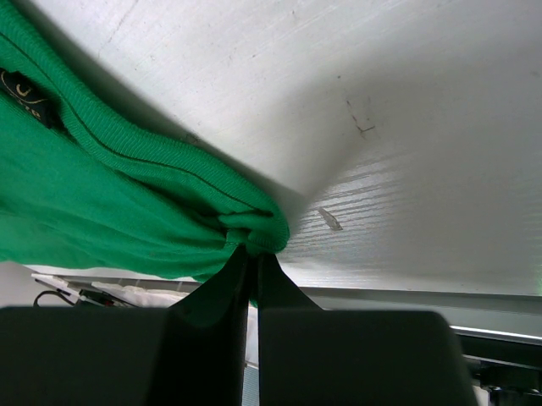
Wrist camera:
**Looking at this photo, what's the depth of the surface at 406,291, in metres? Digits only.**
0.144

**Locate the neck label and estimate the distance from the camera (metres).**
25,95, 0.091 m

**What depth would a depth sensor at the camera report for the surface at 152,74, in metres? Digits only.**
0.077

